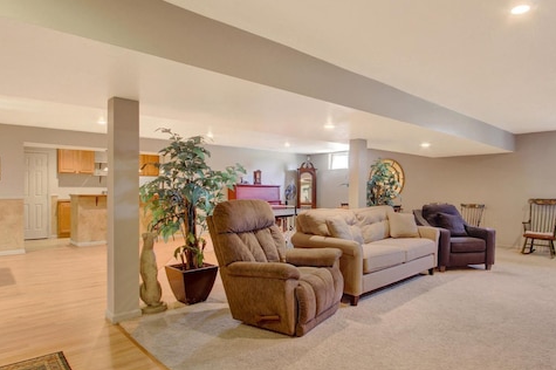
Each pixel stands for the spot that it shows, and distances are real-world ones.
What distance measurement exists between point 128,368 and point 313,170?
8.83m

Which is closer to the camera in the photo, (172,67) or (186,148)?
(172,67)

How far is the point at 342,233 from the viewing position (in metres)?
3.92

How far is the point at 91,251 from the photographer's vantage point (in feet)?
23.6

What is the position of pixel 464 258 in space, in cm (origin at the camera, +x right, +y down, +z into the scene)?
(289, 113, 502)

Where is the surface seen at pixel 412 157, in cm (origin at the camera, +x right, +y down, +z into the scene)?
(367, -74, 900)

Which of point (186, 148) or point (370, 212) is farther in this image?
point (370, 212)

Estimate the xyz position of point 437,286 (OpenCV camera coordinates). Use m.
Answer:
(2.08, 1.32, 4.25)

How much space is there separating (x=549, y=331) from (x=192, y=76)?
3.74 meters

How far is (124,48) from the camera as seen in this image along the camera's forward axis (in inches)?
91.0

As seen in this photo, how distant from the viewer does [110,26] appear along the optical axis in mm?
2253

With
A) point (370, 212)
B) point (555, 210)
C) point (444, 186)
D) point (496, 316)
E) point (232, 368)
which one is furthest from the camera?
point (444, 186)

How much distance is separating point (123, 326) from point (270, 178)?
7.90 m

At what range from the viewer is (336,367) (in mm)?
2353

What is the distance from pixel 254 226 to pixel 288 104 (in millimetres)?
1297

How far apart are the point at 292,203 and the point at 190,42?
8794 millimetres

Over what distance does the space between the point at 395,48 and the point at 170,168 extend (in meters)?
2.55

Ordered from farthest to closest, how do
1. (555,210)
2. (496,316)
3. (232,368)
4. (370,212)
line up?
1. (555,210)
2. (370,212)
3. (496,316)
4. (232,368)

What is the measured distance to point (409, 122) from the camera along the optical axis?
4353mm

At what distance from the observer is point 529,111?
494cm

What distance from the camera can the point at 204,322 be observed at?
3.29m

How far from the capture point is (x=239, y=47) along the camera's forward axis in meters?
2.83

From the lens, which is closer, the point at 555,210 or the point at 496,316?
the point at 496,316
